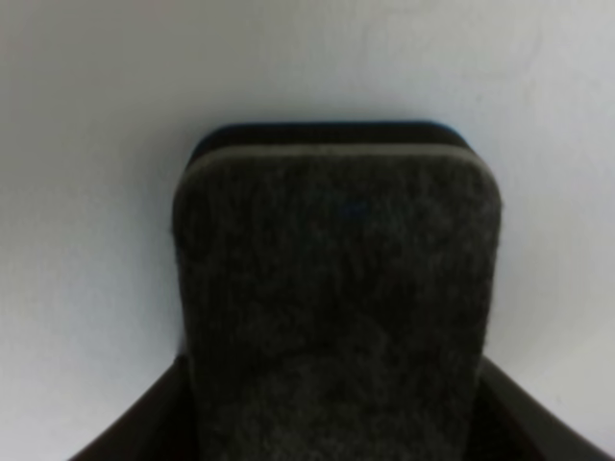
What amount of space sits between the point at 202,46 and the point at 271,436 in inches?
2.44

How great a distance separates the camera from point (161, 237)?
9.9 centimetres

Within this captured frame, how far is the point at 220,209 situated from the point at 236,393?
29 mm

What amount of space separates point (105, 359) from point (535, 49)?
91 millimetres

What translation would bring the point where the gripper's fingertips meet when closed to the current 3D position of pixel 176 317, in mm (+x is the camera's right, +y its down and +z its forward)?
(-28, -15, -17)

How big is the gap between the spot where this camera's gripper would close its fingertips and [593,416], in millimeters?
57

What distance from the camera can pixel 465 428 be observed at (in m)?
0.09

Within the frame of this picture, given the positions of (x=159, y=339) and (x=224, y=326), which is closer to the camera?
(x=224, y=326)

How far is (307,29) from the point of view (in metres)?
0.08

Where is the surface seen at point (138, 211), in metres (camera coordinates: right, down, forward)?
(-0.029, -0.004, 0.096)

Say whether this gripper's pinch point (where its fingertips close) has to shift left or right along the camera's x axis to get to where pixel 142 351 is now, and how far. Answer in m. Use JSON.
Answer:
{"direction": "left", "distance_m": 0.035}

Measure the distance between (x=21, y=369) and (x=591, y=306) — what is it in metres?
0.11

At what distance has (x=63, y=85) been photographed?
0.09 m

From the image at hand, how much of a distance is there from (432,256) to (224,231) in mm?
30

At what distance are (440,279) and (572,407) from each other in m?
0.06

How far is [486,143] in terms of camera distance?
0.10 m

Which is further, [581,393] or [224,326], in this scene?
[581,393]

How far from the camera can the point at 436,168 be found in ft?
0.27

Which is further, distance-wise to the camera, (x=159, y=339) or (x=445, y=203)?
(x=159, y=339)

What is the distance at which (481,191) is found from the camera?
3.23 inches

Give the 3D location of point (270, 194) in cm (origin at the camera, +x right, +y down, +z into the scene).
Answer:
(-0.6, -0.6, 8.0)

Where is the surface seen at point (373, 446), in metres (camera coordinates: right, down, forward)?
(0.010, 0.036, 0.099)

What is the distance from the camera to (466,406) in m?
0.09

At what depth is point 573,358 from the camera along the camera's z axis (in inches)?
4.58
